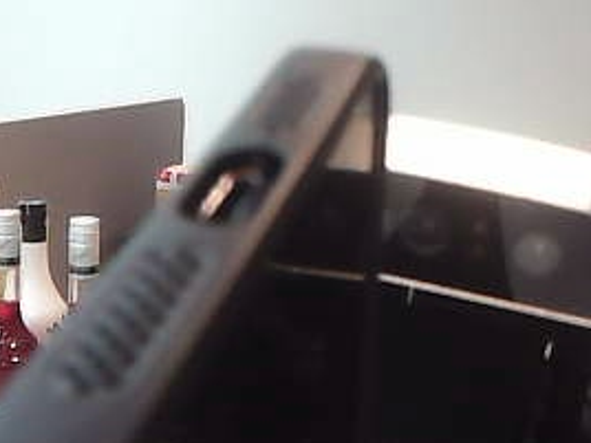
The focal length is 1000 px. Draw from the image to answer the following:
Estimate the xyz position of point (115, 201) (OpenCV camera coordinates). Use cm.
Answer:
(-29.5, -3.2, 163.9)

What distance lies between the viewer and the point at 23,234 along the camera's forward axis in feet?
3.522

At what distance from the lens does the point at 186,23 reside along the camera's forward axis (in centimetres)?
225.7

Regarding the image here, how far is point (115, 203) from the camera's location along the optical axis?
163.9cm

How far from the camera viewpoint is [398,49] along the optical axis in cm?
216.3

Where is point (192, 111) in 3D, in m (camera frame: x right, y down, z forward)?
(-0.235, -0.253, 2.300)

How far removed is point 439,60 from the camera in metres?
2.148

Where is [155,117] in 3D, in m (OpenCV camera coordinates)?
(-0.250, -0.185, 1.787)

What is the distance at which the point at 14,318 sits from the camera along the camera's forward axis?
41.32 inches

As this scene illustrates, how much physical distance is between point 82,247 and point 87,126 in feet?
1.864

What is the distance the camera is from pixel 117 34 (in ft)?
7.544

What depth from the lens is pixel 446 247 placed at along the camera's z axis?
0.640 feet

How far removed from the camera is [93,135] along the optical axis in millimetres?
1547

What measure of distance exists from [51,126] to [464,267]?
1.286m
